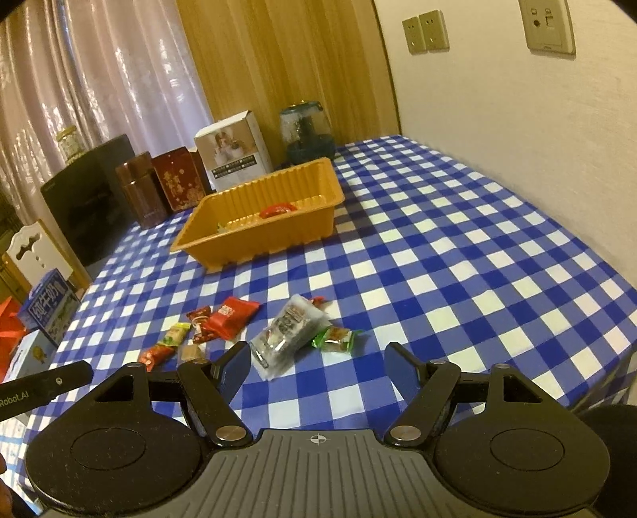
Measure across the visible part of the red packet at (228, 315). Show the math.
Real span ~ 3.6 cm
Edges: (220, 307), (242, 329)
Span in pixels = sqrt((242 - 220)**2 + (329 - 307)**2) = 31 px
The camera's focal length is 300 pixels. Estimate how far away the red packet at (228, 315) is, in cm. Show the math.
Distance from the camera = focal length * real span / span in pixels = 300 * 3.6 / 31 = 34.8 cm
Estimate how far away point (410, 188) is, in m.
0.504
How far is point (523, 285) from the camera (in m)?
0.269
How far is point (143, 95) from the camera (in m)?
1.198
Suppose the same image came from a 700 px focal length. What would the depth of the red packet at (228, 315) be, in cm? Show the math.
Distance from the camera = focal length * real span / span in pixels = 700 * 3.6 / 31 = 81.3 cm
